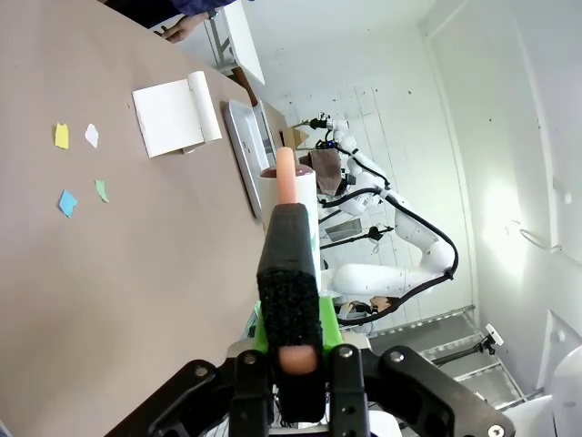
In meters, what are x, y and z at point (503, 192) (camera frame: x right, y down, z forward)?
(1.997, -0.420, 2.738)

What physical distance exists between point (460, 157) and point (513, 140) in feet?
4.124

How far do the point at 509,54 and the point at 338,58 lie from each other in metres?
2.399

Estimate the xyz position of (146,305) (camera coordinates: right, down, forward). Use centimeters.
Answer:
(-17.6, 8.1, 35.2)

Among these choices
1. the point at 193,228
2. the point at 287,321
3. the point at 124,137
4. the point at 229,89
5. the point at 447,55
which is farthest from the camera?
the point at 447,55

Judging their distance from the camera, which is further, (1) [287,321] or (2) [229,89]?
(2) [229,89]

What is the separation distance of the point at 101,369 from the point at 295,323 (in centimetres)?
25.5

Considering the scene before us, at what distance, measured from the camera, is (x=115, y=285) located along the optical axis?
0.307 metres

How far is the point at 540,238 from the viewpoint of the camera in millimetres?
2236

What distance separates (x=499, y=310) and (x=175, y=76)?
3.958 metres

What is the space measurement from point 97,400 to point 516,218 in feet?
10.715

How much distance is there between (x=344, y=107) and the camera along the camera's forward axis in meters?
4.014

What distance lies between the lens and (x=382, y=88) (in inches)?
151.43

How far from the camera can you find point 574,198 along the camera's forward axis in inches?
66.21

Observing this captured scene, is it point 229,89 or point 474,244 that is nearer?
point 229,89

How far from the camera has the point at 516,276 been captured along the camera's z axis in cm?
278.8

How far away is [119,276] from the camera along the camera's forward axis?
1.039ft

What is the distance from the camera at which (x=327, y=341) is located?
115mm

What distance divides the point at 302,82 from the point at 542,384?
4559 millimetres

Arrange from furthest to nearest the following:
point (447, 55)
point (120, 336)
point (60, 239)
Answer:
point (447, 55)
point (120, 336)
point (60, 239)

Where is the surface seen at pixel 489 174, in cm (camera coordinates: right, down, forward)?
(198.0, -63.3, 294.7)

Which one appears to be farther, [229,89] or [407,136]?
[407,136]

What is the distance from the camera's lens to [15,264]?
186 millimetres
